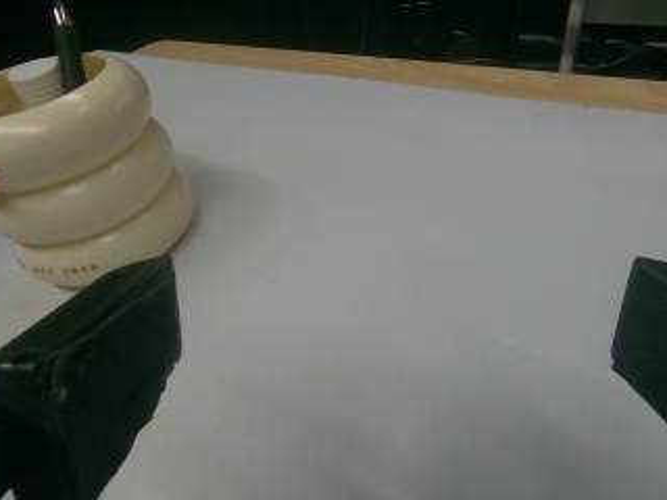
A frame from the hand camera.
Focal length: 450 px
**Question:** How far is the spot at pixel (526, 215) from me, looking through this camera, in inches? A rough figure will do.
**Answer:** Depth: 10 in.

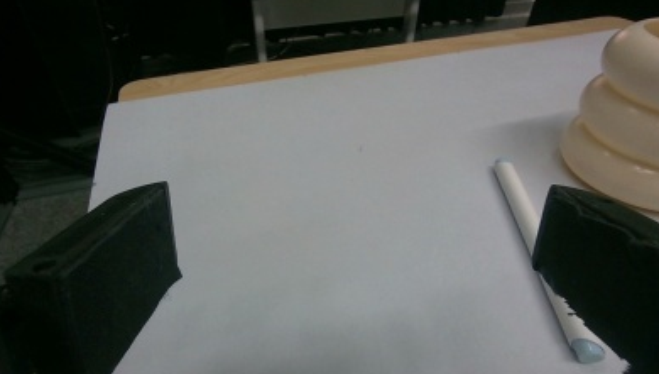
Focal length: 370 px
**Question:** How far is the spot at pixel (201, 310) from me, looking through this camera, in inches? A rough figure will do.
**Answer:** Depth: 7 in.

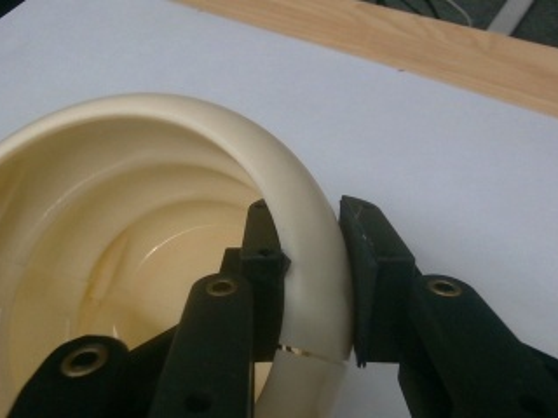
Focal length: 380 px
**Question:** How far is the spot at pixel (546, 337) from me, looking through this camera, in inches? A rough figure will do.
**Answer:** Depth: 7 in.

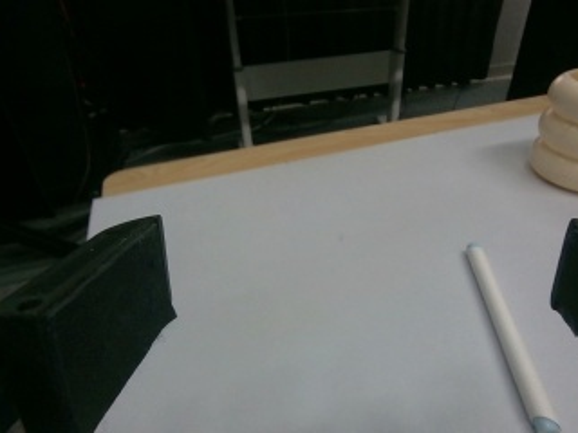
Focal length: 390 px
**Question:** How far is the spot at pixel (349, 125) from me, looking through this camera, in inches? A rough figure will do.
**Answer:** Depth: 81 in.

